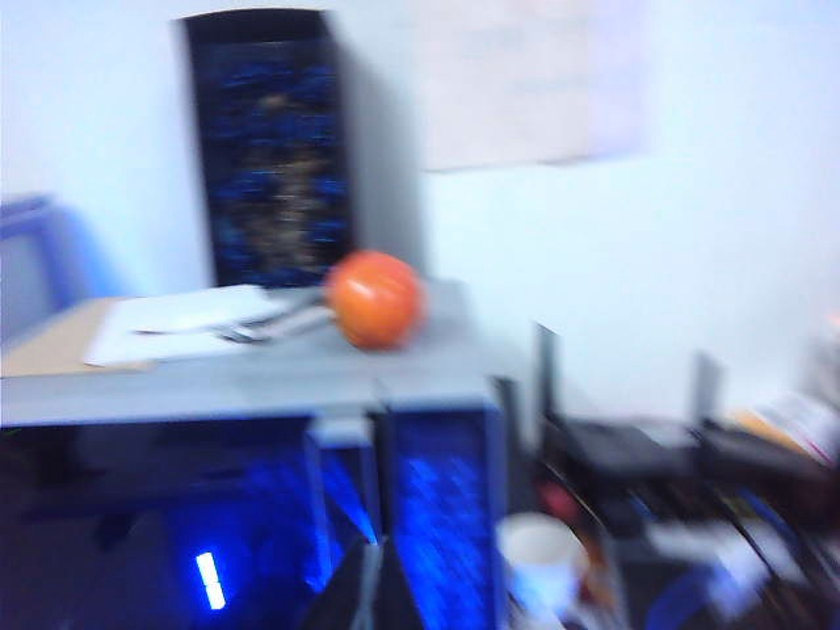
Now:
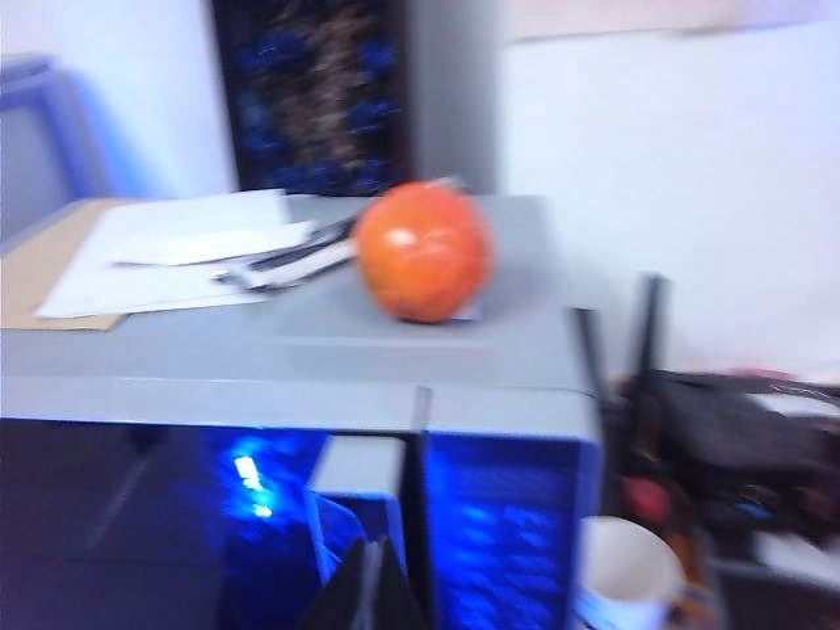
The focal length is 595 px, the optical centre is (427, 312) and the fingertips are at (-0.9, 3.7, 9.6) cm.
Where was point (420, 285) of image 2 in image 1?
[375, 319]
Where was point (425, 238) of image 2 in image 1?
[377, 288]
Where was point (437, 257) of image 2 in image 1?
[386, 300]
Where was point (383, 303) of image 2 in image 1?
[350, 341]
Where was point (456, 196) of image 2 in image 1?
[396, 262]
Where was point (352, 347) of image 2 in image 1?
[330, 367]
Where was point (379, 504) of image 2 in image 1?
[359, 451]
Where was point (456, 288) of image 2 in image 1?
[400, 320]
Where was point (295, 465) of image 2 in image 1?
[291, 444]
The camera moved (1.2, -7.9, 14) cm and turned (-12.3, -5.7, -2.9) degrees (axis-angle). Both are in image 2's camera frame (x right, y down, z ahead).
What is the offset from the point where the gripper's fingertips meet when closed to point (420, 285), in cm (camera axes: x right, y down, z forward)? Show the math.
Match in image 1: (375, 319)
Lens distortion: small
Corrected for the turn = (375, 319) rotated by (12.3, 5.7, 2.9) degrees = (437, 189)
Shift in y = 189 - 285 = -96 px
Pixels from centre = 189 - 312 = -123 px
Depth = (focal length * move down - pixels from centre * move ahead) / shift = (595 * (-7.9) - (-123) * 14) / (-96) = (-4700.5 - (-1722)) / (-96) = -2978.5 / (-96) = 31.0 cm
Right of the camera = (x - centre x) * depth / focal length = (420 - 427) * 31.0 / 595 = -0.4 cm
Down from the camera = (y - centre y) * depth / focal length = (285 - 312) * 31.0 / 595 = -1.4 cm
Offset = (right, down, depth) - fingertips = (-0.4, -1.4, 31.0) - (-0.9, 3.7, 9.6) = (0.5, -5.1, 21.4) cm
Between the fingers? no
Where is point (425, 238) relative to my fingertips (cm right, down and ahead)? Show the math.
Match in image 1: (377, 288)
Lens distortion: small
Corrected for the turn = (377, 288) rotated by (12.3, 5.7, 2.9) degrees = (440, 156)
Shift in y = 156 - 238 = -82 px
Pixels from centre = 156 - 312 = -156 px
Depth = (focal length * move down - pixels from centre * move ahead) / shift = (595 * (-7.9) - (-156) * 14) / (-82) = (-4700.5 - (-2184)) / (-82) = -2516.5 / (-82) = 30.7 cm
Right of the camera = (x - centre x) * depth / focal length = (425 - 427) * 30.7 / 595 = -0.1 cm
Down from the camera = (y - centre y) * depth / focal length = (238 - 312) * 30.7 / 595 = -3.8 cm
Offset = (right, down, depth) - fingertips = (-0.1, -3.8, 30.7) - (-0.9, 3.7, 9.6) = (0.8, -7.5, 21.1) cm
Between the fingers? no
